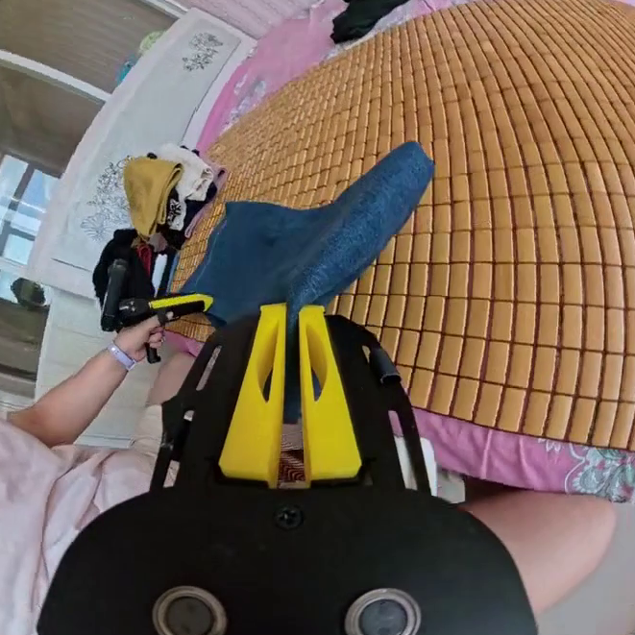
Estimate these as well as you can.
Prompt: Camera distance of the point at (174, 109)?
Response: Approx. 41.9 inches.

Prompt: what depth is the point at (326, 135) at
Response: Approx. 20.6 inches.

Prompt: What's the z-distance of the point at (495, 440) from the camera?
Response: Approx. 9.5 inches.

Prompt: Distance, the point at (495, 440) to the point at (192, 134)?
Response: Approx. 66.8 inches.

Prompt: Please tell me the depth of the point at (66, 277) as seen from the camera.
Response: Approx. 35.7 inches.

Prompt: Say the depth of the point at (508, 471).
Response: Approx. 9.1 inches.

